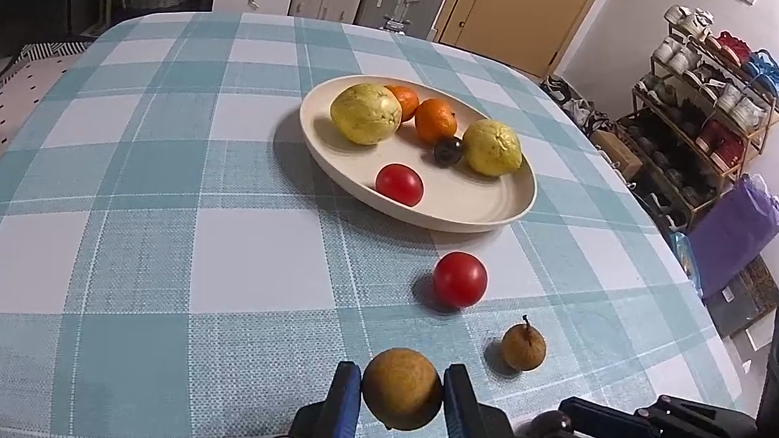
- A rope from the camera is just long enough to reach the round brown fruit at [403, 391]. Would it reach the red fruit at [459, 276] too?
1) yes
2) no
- 2
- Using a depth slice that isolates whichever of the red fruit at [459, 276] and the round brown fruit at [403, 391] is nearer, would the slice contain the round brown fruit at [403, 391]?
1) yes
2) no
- 1
